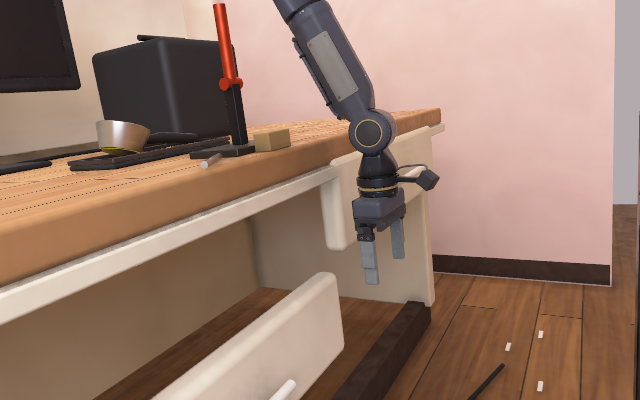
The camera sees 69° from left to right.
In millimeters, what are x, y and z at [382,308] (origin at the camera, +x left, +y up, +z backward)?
(-235, -408, -1744)

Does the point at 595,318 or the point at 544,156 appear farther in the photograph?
the point at 544,156

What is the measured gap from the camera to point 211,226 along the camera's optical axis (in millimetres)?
565

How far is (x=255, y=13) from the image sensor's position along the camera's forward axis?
84.36 inches

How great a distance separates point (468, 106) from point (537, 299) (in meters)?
0.76

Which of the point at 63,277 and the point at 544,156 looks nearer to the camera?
the point at 63,277

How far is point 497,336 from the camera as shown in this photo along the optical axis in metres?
1.46

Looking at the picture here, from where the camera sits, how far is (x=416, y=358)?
1.39 m

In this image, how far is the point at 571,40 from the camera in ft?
5.15

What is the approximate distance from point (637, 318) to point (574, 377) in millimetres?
1061

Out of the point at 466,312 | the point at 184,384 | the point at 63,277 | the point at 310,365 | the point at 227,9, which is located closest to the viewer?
the point at 63,277

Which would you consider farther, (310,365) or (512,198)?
(512,198)

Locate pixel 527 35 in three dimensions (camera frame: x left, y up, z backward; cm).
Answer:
(-72.8, 57.7, -163.0)

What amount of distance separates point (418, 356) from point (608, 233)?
85.0 centimetres

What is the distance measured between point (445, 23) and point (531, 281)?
3.441 feet

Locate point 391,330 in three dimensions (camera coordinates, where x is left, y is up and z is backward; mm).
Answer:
(-212, -387, -1375)

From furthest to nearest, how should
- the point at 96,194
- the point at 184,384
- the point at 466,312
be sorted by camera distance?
1. the point at 466,312
2. the point at 184,384
3. the point at 96,194

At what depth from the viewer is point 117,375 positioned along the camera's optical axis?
130.7cm

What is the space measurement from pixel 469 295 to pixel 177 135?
130.3 centimetres

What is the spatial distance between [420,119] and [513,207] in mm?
725

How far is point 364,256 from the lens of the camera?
72.0 cm

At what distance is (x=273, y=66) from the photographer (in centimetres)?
216.4

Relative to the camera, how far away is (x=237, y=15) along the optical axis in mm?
2193
